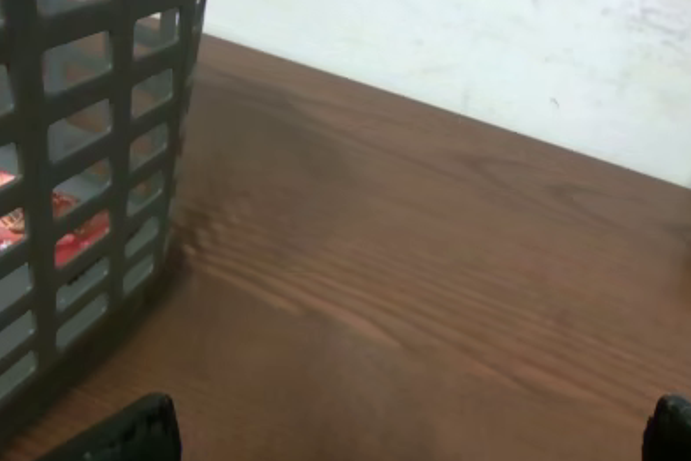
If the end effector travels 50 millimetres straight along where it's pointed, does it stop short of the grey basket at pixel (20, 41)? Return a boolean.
True
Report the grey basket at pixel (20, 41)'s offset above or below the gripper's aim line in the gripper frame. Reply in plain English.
Go 52 millimetres up.
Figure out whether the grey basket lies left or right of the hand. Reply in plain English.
I'm going with left.
